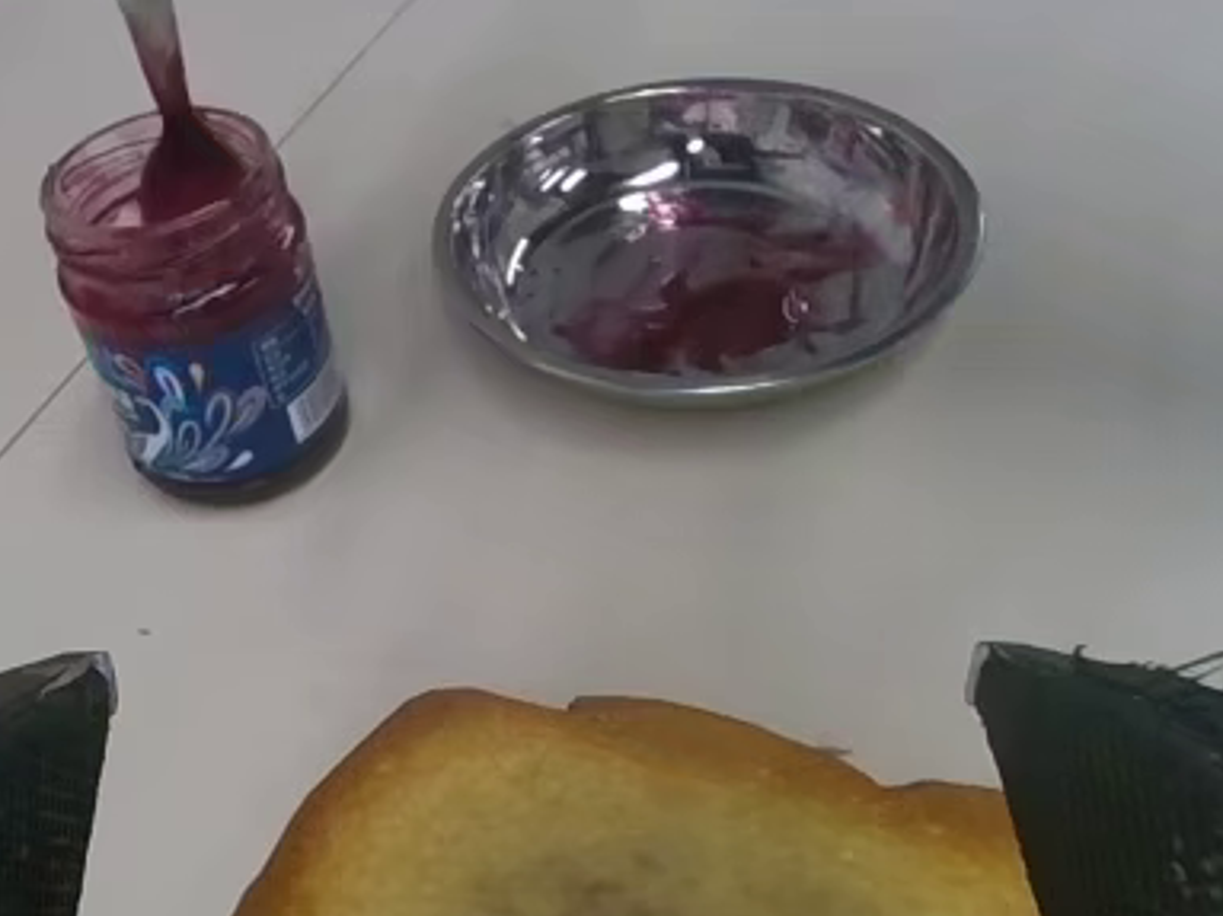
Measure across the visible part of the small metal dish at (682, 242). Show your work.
Physical size ≈ 13.8 cm
Opposite edges: (435, 242), (978, 242)
Apparent size = 978 - 435 = 543 px
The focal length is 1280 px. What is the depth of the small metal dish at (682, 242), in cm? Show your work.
Distance from the camera = focal length · physical size / apparent size = 1280 · 13.8 / 543 = 32.5 cm
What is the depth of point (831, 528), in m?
0.29
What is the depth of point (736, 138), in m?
0.36
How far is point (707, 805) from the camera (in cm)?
22.2
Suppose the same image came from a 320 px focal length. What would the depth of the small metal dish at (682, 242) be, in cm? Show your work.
Distance from the camera = focal length · physical size / apparent size = 320 · 13.8 / 543 = 8.1 cm
